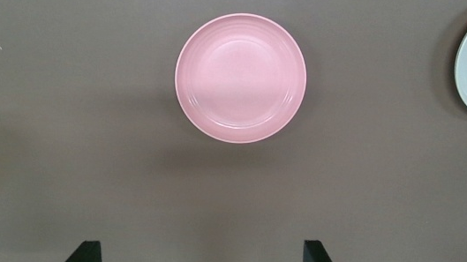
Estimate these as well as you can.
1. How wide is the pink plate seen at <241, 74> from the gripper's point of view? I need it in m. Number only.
0.198
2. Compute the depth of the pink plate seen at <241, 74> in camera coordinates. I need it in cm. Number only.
53.8
